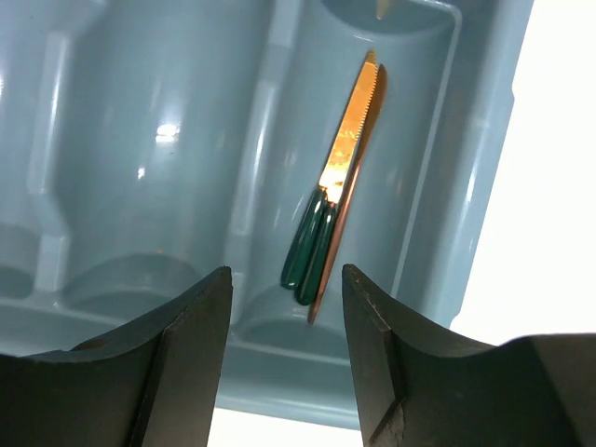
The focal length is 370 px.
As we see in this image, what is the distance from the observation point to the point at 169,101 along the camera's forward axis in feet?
0.90

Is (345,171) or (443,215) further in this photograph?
(345,171)

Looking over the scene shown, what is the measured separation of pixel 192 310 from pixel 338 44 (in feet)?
0.82

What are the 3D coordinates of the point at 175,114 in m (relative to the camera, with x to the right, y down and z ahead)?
(-0.094, -0.085, 0.277)

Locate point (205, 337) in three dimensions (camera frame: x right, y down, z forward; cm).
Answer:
(-2.7, 3.2, 10.4)

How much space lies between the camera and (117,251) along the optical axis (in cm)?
27.9

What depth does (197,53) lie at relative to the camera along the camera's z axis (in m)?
0.27

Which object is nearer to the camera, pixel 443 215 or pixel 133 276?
pixel 443 215

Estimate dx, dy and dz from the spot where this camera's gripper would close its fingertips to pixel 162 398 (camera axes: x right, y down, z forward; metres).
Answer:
(-0.022, 0.015, -0.076)

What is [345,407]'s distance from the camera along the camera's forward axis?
222 mm

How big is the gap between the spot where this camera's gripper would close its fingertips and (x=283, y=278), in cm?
14.5

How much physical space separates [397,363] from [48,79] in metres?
0.24

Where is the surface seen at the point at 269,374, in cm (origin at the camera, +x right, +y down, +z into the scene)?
(-1.9, 9.3, 23.0)

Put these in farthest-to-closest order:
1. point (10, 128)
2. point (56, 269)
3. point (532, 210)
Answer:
1. point (532, 210)
2. point (10, 128)
3. point (56, 269)

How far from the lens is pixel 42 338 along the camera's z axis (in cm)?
21.6

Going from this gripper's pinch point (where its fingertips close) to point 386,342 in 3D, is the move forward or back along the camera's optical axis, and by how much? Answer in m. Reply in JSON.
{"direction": "back", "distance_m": 0.075}

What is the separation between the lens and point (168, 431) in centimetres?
7.7

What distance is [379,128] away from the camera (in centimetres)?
28.7

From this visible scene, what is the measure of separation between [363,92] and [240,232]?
0.489ft

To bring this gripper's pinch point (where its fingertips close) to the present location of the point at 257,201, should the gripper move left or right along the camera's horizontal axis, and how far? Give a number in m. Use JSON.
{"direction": "left", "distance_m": 0.020}

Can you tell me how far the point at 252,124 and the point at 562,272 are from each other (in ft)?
0.96

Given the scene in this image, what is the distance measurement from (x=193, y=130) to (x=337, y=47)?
0.419 feet

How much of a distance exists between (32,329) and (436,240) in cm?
25.1

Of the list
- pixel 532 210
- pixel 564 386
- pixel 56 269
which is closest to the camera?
pixel 564 386

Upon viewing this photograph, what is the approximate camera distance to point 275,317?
11.68 inches

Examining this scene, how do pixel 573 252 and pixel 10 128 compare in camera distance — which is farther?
pixel 573 252

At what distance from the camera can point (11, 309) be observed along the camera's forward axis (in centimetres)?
23.4
